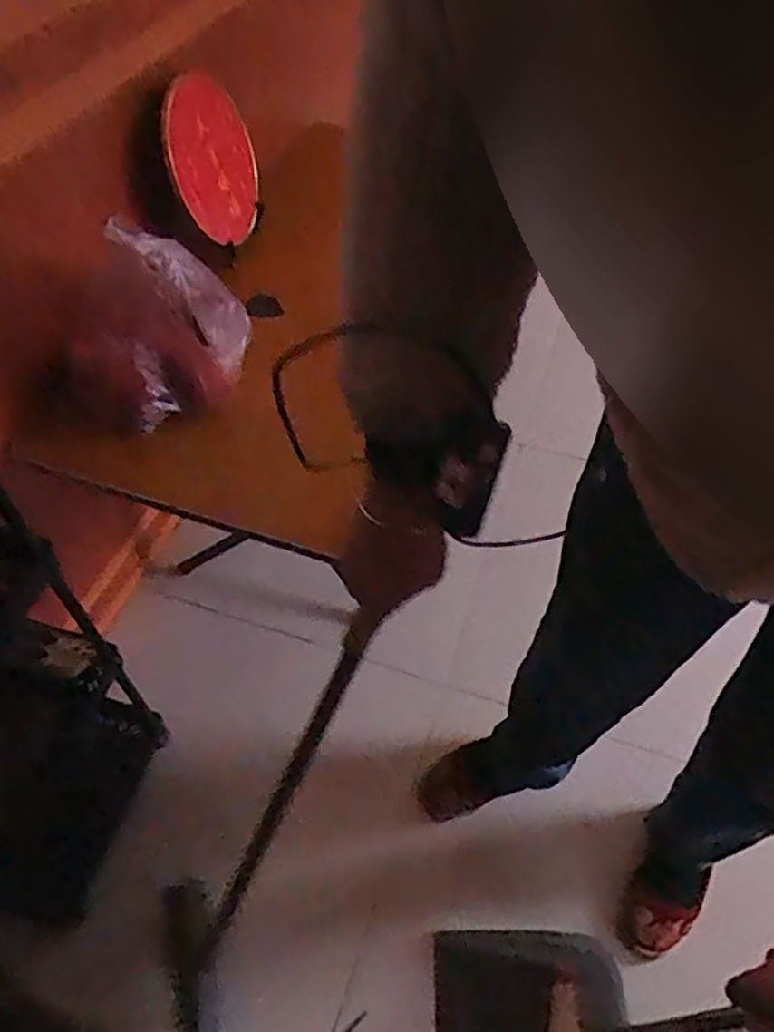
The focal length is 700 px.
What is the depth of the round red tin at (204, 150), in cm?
107.4
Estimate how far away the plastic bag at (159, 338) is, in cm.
85.3
